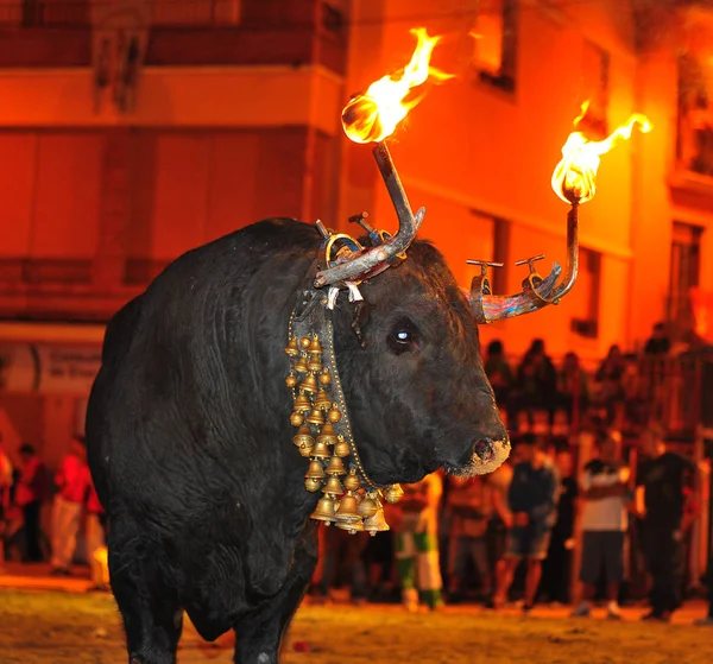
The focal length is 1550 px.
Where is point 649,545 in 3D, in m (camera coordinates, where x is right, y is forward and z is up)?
(3.03, 16.06, -2.21)

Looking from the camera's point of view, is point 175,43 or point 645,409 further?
point 175,43

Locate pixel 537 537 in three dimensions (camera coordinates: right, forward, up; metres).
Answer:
(1.90, 16.33, -2.16)

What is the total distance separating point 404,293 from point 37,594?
11365mm

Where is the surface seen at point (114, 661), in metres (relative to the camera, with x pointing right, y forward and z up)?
(-1.57, 10.08, -2.13)

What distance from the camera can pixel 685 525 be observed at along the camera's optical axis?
18.8m

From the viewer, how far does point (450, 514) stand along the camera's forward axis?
56.4 ft

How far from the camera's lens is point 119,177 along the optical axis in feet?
79.5

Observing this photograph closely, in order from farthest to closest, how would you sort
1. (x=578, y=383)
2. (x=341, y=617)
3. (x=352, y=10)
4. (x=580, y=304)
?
(x=580, y=304) > (x=352, y=10) > (x=578, y=383) > (x=341, y=617)

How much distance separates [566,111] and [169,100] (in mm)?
7625

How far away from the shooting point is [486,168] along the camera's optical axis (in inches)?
1001

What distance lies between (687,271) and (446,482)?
16111 millimetres

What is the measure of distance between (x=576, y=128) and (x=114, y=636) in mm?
6735

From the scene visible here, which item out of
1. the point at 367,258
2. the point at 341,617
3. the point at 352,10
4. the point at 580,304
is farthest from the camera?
the point at 580,304

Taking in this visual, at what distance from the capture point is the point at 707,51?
24.3 meters

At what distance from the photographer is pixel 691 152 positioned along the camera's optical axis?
3191cm

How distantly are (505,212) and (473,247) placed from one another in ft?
3.35

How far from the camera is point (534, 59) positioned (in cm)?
2616

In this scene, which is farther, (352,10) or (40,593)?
(352,10)

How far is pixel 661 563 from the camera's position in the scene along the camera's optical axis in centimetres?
1598

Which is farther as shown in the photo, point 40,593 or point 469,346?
point 40,593

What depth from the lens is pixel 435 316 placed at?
5.36 metres

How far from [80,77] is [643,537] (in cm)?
1238
